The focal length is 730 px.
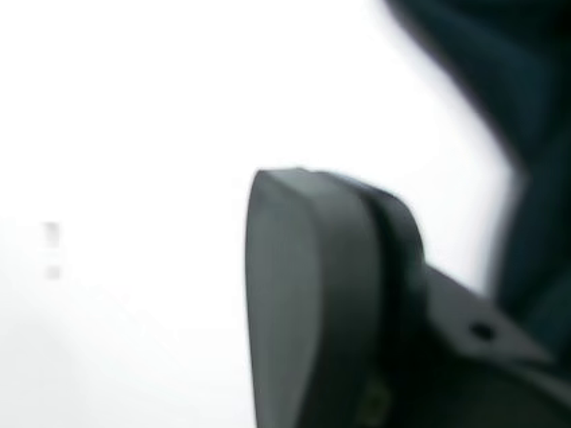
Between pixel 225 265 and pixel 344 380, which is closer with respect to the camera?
pixel 344 380

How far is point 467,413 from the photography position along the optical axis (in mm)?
81

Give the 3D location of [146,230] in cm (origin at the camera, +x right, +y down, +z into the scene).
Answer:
(-4.8, 0.6, 24.6)

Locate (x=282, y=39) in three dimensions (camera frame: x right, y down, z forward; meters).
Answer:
(-0.003, -0.066, 0.291)

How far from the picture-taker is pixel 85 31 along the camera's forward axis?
0.973ft

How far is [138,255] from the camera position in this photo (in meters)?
0.241

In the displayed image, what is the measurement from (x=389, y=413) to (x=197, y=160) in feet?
0.595

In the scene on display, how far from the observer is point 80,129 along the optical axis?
0.269m

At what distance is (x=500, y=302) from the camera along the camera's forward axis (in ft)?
0.773

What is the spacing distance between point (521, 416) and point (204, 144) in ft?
0.665

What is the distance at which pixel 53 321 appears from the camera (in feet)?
0.746

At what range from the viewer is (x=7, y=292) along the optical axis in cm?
23.3

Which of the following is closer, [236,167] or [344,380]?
[344,380]

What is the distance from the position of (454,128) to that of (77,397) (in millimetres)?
154

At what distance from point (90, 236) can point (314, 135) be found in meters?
0.086

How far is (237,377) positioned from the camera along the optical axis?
219 mm

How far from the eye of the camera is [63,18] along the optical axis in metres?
0.302

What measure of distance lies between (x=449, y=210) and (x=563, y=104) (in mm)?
57

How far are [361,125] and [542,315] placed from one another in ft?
0.281

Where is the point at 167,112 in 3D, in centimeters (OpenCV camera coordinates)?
(-4.4, -3.8, 27.3)
